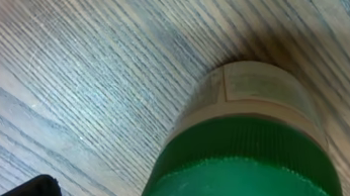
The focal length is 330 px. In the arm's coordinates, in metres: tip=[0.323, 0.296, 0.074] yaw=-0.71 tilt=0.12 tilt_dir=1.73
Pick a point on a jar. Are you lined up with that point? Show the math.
Jar: at (241, 166)
Spot straight below the gripper: (219, 193)
Error right in the image ~ 0.006 m
Error up in the image ~ 0.014 m
Image right, in the arm's axes = (cos(yaw), sin(yaw)) = (cos(-0.71), sin(-0.71)) = (0.758, -0.652)
Image up, in the arm's axes = (-sin(yaw), cos(yaw)) = (0.652, 0.758)
Move = error right * image right + error up * image up = 0.006 * (0.758, -0.652) + 0.014 * (0.652, 0.758) = (0.014, 0.007) m
Goal = tip + move = (0.323, 0.296) + (0.014, 0.007) = (0.337, 0.303) m
Distance to move = sqrt(0.014**2 + 0.007**2) = 0.016 m
Lined up (within 0.02 m)? 0.016 < 0.02, so yes
